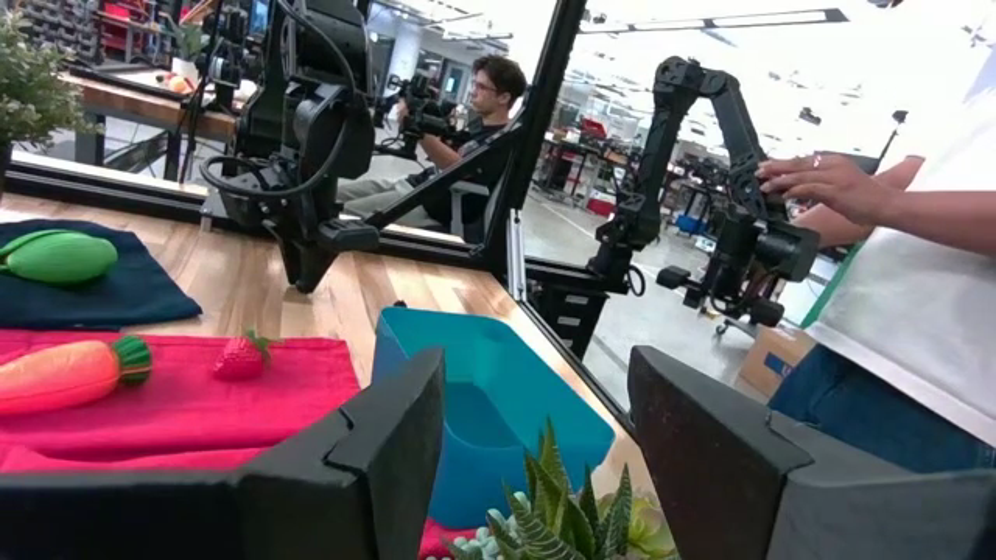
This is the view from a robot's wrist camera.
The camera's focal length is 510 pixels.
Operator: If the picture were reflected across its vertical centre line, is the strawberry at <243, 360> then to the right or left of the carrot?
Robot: left
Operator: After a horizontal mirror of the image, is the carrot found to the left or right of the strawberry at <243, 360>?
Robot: right
